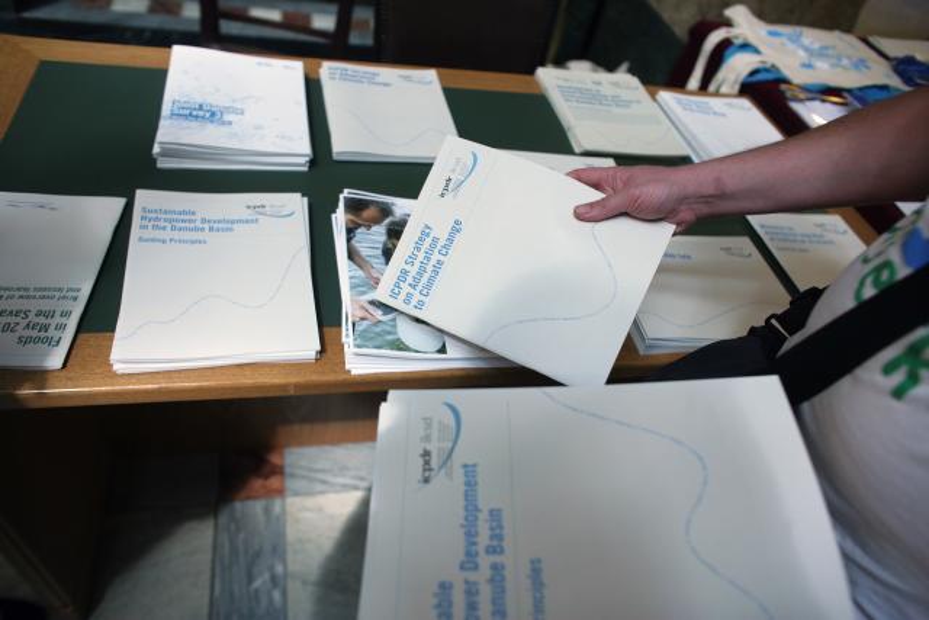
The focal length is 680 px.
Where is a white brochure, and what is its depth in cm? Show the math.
Pixel: (520, 263)
Edges: (412, 214), (633, 312)
Apparent size = sqrt((633 - 412)^2 + (312 - 214)^2) = 242 px
Physical size ≈ 29.0 cm
Distance from the camera = focal length * physical size / apparent size = 680 * 29.0 / 242 = 81.5 cm
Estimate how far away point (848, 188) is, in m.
0.789
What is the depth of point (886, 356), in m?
0.576
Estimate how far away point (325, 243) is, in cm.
93.5
